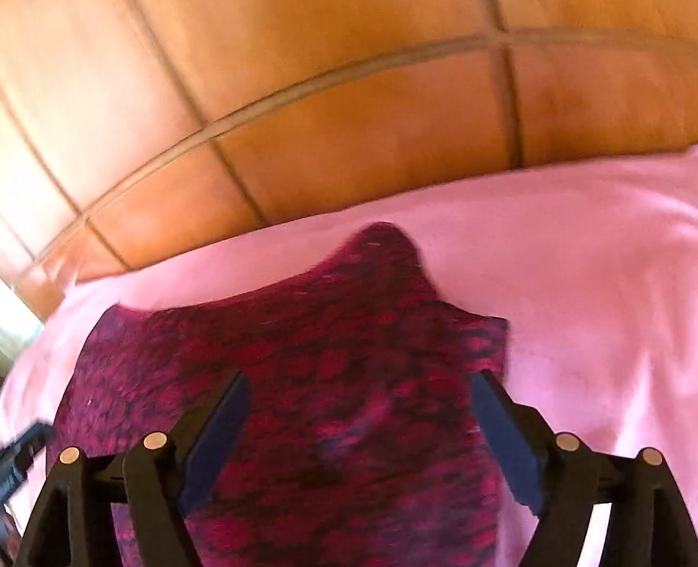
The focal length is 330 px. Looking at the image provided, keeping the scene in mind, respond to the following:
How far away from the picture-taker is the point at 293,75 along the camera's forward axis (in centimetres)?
33.8

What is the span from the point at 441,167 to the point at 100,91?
0.52 meters

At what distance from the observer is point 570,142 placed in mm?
341

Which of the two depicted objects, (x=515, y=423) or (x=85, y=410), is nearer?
(x=515, y=423)

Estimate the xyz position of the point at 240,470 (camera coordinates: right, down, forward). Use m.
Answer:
(-0.055, 0.094, 0.142)

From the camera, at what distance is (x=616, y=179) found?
10.67 inches

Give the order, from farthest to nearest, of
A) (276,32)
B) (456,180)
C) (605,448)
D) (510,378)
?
(456,180), (276,32), (510,378), (605,448)

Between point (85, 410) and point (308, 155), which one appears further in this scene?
point (308, 155)

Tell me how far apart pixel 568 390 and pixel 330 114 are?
37.9 centimetres

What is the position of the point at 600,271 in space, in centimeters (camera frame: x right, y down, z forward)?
(19.9, -1.1, 20.8)

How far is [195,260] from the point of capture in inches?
19.17

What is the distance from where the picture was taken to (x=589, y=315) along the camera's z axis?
0.19m

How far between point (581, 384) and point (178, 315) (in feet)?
0.99

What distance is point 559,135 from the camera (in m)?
0.34

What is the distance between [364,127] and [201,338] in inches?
12.23

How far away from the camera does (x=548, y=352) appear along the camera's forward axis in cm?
18.4

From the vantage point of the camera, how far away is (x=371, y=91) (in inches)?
13.71

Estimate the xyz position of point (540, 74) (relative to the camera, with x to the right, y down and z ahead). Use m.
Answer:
(0.229, -0.255, 0.292)

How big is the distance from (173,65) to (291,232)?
0.29m

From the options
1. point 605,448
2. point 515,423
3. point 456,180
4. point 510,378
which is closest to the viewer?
point 515,423

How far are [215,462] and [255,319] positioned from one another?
0.488 feet

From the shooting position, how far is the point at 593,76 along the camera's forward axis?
27.1cm

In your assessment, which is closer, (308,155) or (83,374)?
(83,374)
